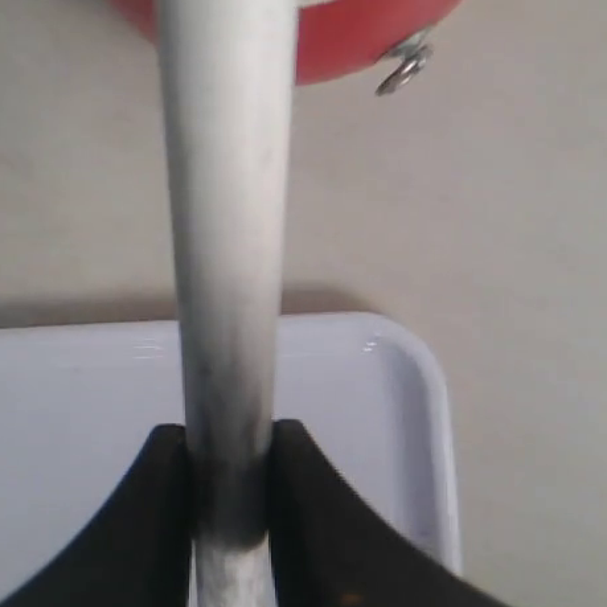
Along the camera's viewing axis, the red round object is 16.6 centimeters out.
